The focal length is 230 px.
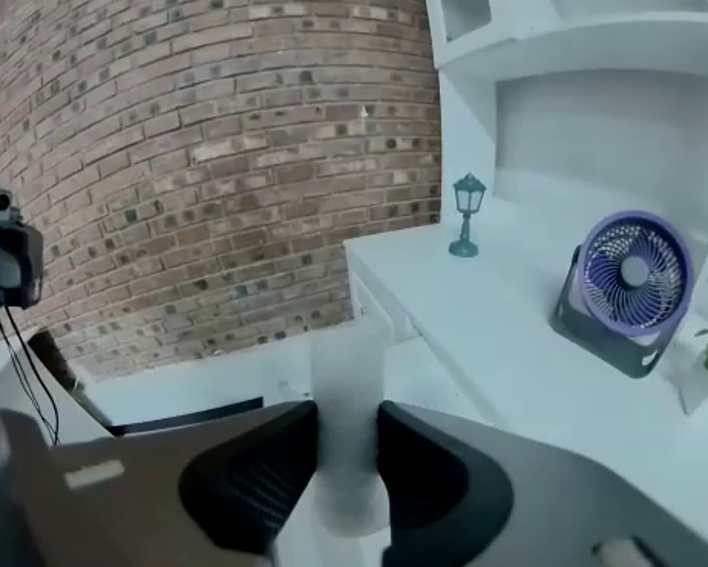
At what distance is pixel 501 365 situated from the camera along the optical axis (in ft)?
0.870

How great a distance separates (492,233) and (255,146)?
30.36 inches

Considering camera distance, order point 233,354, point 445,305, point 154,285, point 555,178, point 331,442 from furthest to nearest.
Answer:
point 233,354 → point 154,285 → point 555,178 → point 445,305 → point 331,442

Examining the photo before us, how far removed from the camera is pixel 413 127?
0.742 metres

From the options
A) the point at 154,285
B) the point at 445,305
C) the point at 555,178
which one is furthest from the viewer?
the point at 154,285

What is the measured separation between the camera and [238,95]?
1.741 ft

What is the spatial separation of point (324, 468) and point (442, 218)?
831 millimetres

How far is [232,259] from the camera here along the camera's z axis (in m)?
0.744

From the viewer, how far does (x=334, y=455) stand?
9.4 centimetres

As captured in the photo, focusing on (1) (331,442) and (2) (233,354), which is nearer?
(1) (331,442)

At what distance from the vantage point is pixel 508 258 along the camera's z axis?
50.8 centimetres

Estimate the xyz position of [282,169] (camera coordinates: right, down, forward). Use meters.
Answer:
(-0.223, -0.361, 0.675)

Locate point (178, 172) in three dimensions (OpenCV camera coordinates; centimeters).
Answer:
(-52.8, -34.0, 56.6)

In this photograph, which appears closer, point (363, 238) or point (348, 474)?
point (348, 474)

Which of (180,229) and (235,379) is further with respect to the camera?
(235,379)

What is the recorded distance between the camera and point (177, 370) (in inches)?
32.61

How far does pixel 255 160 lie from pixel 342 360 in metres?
0.739

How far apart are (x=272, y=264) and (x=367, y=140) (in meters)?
0.541

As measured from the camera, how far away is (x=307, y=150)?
674 mm

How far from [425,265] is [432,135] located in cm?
59.6

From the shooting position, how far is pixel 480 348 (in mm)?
294

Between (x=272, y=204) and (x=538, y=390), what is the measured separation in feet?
2.602

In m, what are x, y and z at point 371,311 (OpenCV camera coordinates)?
(0.047, 0.075, 0.611)
